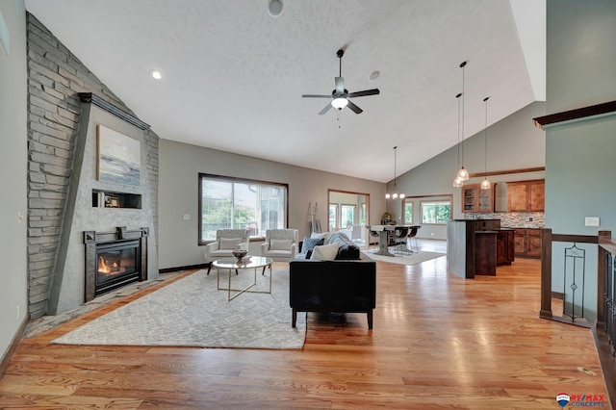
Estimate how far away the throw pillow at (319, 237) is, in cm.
425.2
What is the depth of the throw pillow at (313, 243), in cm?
432.4
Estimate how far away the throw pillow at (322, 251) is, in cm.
298.0
